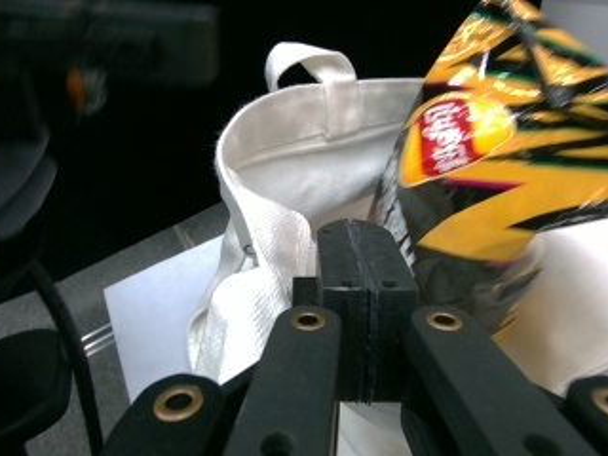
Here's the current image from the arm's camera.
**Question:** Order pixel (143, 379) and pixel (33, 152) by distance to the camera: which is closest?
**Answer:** Pixel (33, 152).

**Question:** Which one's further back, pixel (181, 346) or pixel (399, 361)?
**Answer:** Pixel (181, 346).

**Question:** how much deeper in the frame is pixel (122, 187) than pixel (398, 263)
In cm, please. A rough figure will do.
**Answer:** Approx. 117 cm.

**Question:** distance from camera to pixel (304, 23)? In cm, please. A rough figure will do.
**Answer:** Approx. 118 cm.

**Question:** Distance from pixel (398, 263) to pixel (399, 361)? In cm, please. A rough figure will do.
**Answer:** Approx. 2 cm.

